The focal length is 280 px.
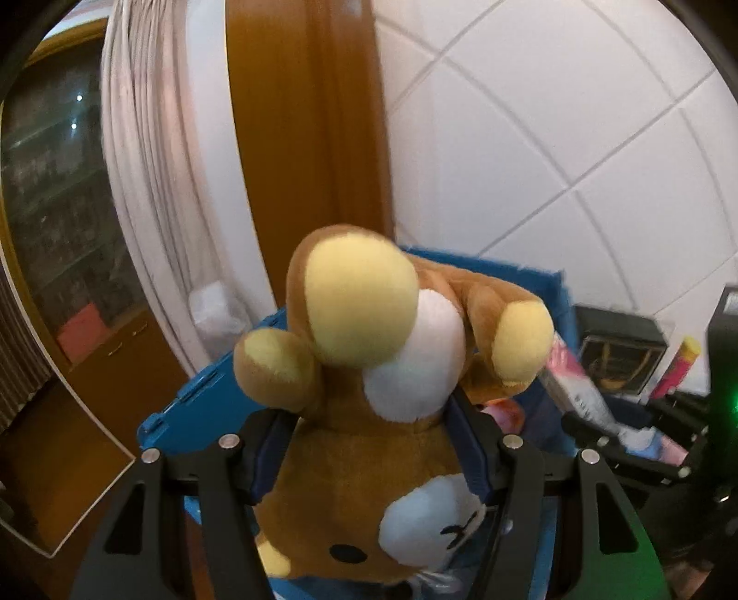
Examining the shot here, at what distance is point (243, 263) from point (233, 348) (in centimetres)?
38.8

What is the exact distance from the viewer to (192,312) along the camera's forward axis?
1074 millimetres

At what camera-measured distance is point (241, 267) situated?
1217 mm

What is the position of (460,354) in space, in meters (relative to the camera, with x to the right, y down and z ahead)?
(0.030, 0.014, 0.089)

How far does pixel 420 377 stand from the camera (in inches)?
3.33

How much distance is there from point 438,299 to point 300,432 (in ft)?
0.22

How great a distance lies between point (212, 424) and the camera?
0.30 m

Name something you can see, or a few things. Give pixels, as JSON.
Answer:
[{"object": "brown plush bear", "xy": [369, 351]}]

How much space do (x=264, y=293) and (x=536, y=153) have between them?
1165 mm

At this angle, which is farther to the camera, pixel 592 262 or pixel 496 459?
pixel 592 262

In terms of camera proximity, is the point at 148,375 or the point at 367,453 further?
the point at 148,375

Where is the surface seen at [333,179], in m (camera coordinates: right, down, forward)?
(-0.082, -0.313, 0.614)

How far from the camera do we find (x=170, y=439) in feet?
0.81

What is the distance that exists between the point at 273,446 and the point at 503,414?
35.4 cm

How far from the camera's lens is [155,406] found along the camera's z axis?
43.79 inches

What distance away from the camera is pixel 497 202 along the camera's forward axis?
0.58 metres

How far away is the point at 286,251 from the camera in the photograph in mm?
787

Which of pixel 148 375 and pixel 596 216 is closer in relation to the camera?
pixel 596 216
